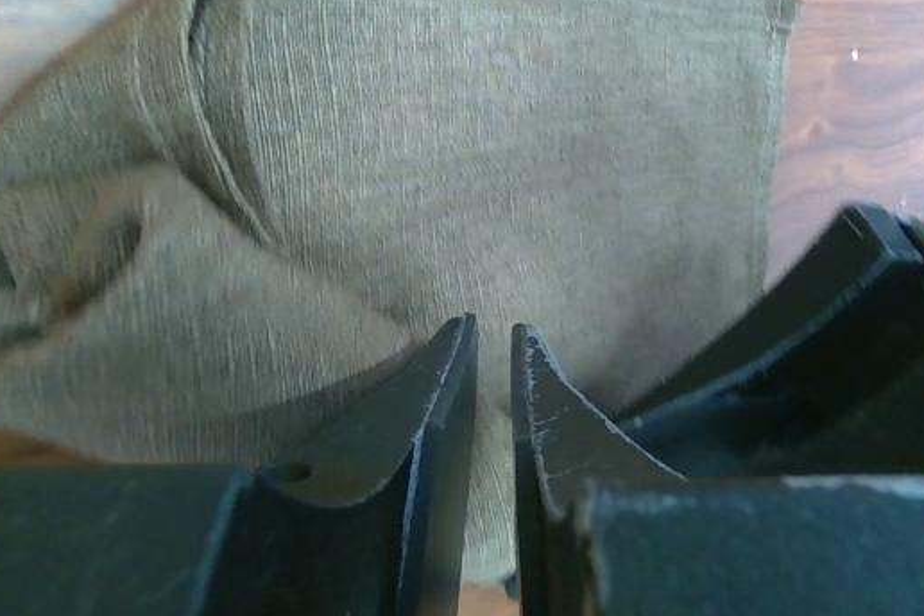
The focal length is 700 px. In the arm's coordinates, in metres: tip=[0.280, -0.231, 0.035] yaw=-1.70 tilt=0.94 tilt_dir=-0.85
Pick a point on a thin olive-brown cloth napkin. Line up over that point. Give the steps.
Thin olive-brown cloth napkin: at (333, 145)
Going straight down, the gripper lands at: (427, 312)
Error right in the image ≈ -0.022 m
Error up in the image ≈ 0.040 m
Image right, in the arm's axes = (cos(yaw), sin(yaw)) = (cos(-1.70), sin(-1.70)) = (-0.129, -0.992)
Image up, in the arm's axes = (-sin(yaw), cos(yaw)) = (0.992, -0.129)
Move = error right × image right + error up × image up = -0.022 × (-0.129, -0.992) + 0.040 × (0.992, -0.129) = (0.043, 0.017) m
Goal = tip + move = (0.280, -0.231) + (0.043, 0.017) = (0.323, -0.214) m
Length of the move = √(0.043² + 0.017²) = 0.046 m
Lined up before the move (within 0.02 m)? 0.046 ≥ 0.02, so no
